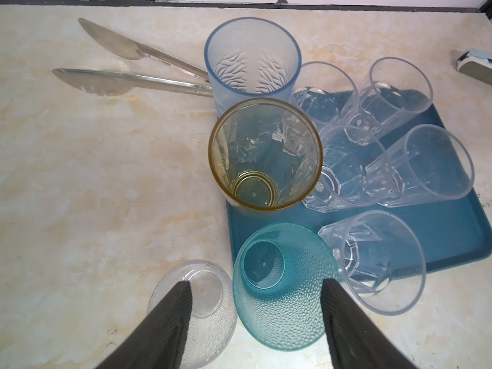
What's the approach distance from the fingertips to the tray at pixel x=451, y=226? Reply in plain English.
It's 0.181 metres.
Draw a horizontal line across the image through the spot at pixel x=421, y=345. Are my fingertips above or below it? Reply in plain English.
In the image, the fingertips are above the spot at pixel x=421, y=345.
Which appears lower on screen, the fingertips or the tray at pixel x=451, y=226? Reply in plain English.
The fingertips are lower in the photo.
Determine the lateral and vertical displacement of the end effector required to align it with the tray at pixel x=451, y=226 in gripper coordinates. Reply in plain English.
Shift 0.295 metres right and 0.113 metres down.
